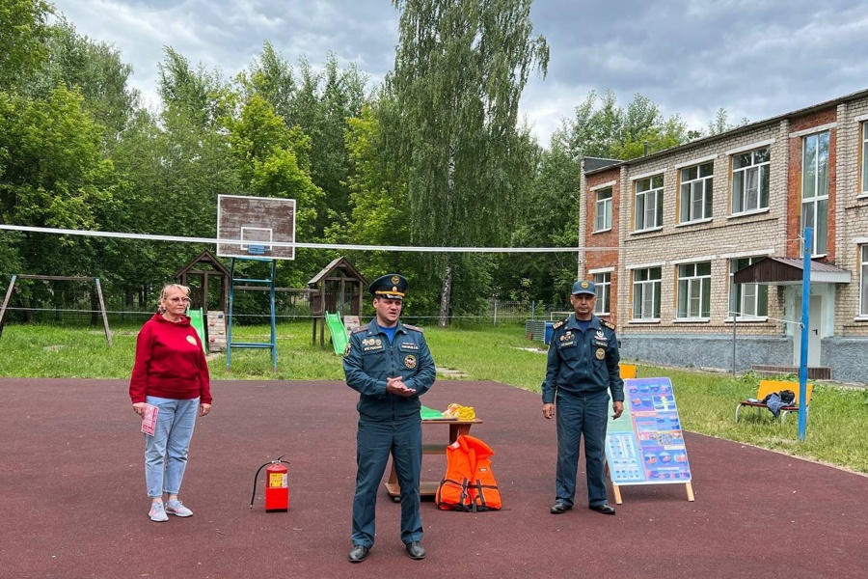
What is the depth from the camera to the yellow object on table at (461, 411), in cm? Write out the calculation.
Edge pixels: (445, 410), (476, 417)
Actual size parallel to the image plane ≈ 28.4 cm
Size in the image = √((476 − 445)² + (417 − 410)²) = 32 px
Focal length ≈ 790 px
Depth = focal length × actual size ÷ size in the image = 790 × 28.4 ÷ 32 = 701.1 cm
